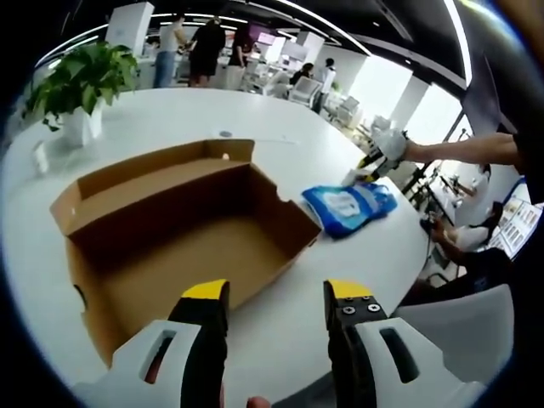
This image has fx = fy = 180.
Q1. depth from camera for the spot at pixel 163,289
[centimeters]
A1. ~17.9 cm

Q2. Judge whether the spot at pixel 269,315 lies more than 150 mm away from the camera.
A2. Yes

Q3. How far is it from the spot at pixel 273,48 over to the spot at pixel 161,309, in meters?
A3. ~4.915 m

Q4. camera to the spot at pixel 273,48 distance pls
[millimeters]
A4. ~3187 mm

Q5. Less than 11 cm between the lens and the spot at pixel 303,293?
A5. No

